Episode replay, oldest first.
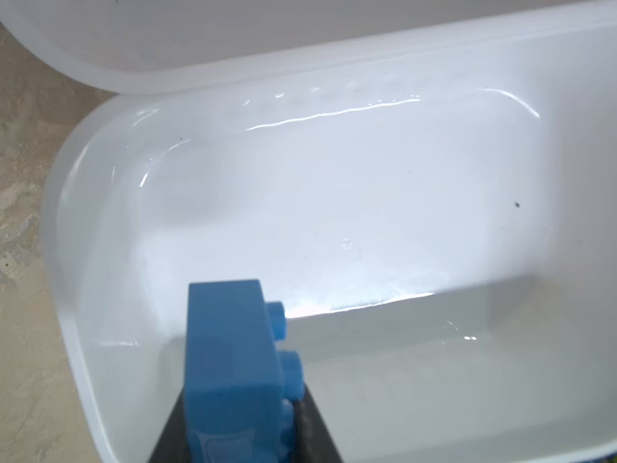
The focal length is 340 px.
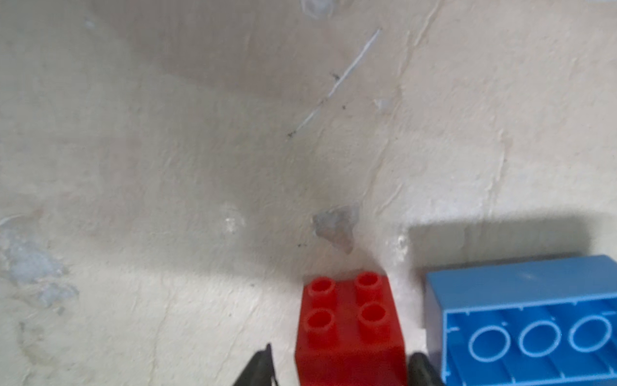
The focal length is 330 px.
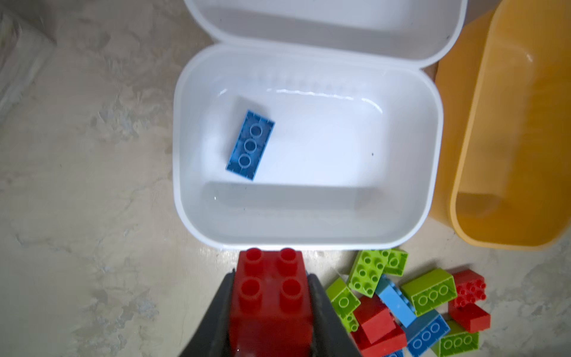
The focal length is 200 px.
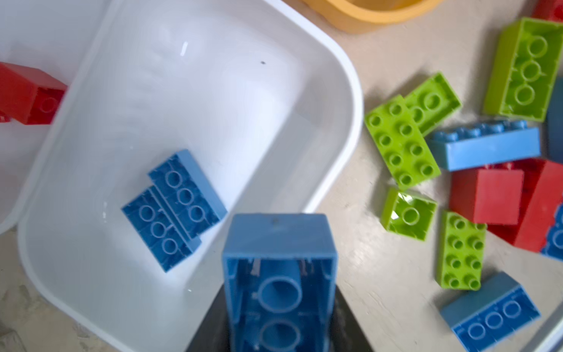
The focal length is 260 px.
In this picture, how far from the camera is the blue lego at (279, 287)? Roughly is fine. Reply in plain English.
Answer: Close to 8cm.
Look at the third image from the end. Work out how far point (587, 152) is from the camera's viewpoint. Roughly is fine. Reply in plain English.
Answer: Point (587, 152) sits about 10cm away.
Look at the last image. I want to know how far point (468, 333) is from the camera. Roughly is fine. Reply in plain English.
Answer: About 22cm.
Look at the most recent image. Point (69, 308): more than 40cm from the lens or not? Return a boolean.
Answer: false
